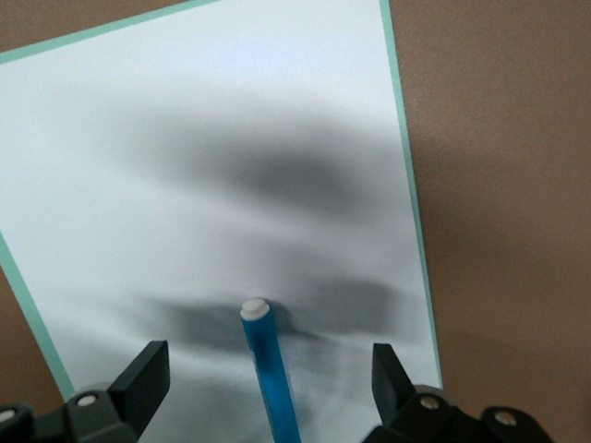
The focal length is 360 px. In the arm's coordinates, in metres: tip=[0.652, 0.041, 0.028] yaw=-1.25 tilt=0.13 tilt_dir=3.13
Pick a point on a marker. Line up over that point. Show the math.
Marker: pixel (269, 374)
Where the gripper would land: (278, 328)
Offset right in the picture ≈ -0.005 m
Offset up in the picture ≈ -0.024 m
Picture right, in the arm's axes = (cos(yaw), sin(yaw)) = (cos(-1.25), sin(-1.25)) = (0.315, -0.949)
Picture up, in the arm's axes = (-sin(yaw), cos(yaw)) = (0.949, 0.315)
Move = offset right × picture right + offset up × picture up = -0.005 × (0.315, -0.949) + (-0.024) × (0.949, 0.315) = (-0.024, -0.003) m
New position = tip + move = (0.652, 0.041) + (-0.024, -0.003) = (0.628, 0.038) m
Length of the move = √((-0.024)² + (-0.003)²) = 0.024 m
Lined up before the move (within 0.02 m)? 0.024 ≥ 0.02, so no
